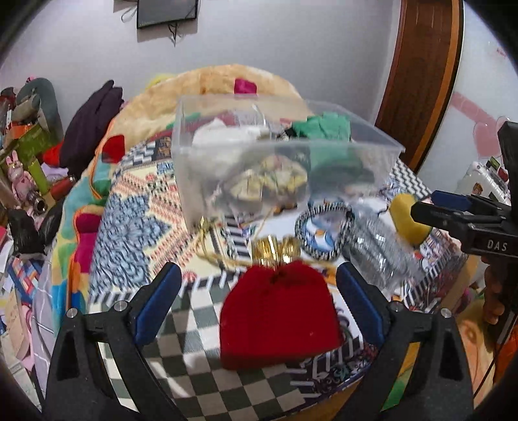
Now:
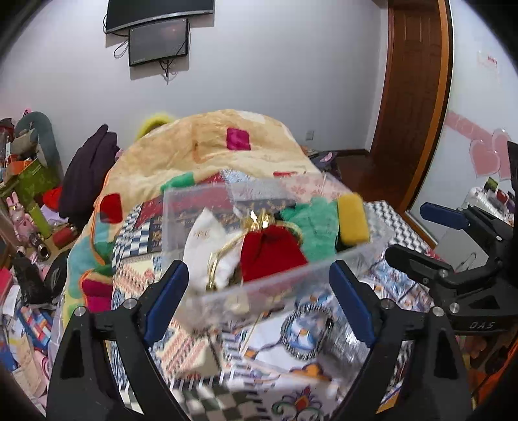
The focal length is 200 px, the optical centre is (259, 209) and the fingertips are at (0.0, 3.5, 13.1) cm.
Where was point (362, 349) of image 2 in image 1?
[388, 247]
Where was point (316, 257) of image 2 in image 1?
[329, 156]
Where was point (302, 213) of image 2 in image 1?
[312, 121]
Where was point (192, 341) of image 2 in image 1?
[190, 236]
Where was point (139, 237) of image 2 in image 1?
[143, 152]
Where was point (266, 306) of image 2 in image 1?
[278, 201]
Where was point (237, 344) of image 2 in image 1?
[244, 239]
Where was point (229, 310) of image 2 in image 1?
[236, 200]
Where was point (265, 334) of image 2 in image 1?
[277, 230]
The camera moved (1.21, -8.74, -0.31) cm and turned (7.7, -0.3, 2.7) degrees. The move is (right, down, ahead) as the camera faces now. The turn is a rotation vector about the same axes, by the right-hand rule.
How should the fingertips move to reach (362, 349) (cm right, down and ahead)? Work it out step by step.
Same point in image 1: (388, 247)
Lens distortion: too large to triangulate
Depth ≈ 13.5 cm
Right of the camera ≈ 9.8 cm
Down from the camera ≈ 13.3 cm
From the fingertips = (right, down, depth) - fingertips = (9.8, 13.3, 13.5) - (0.0, 3.5, 13.1) = (9.8, 9.8, 0.4) cm
Would closing now pinch that exact spot? no
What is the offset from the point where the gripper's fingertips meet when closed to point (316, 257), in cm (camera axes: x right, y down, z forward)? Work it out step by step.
Same point in image 1: (329, 156)
Lens distortion: too large to triangulate
Depth ≈ 21.2 cm
Right of the camera ≈ 6.4 cm
Down from the camera ≈ 5.4 cm
From the fingertips = (right, down, depth) - fingertips = (6.4, 5.4, 21.2) - (0.0, 3.5, 13.1) = (6.4, 1.9, 8.1) cm
Would closing now pinch that exact spot? no
